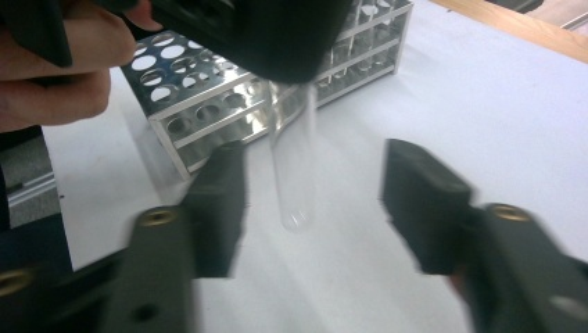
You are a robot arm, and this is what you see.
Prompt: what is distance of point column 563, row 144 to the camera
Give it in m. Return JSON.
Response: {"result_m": 0.249}

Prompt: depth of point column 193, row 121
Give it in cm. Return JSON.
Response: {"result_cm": 23.1}

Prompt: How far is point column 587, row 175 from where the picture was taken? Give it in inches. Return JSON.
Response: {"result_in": 9.0}

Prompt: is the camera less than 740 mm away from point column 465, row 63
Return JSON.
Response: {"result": true}

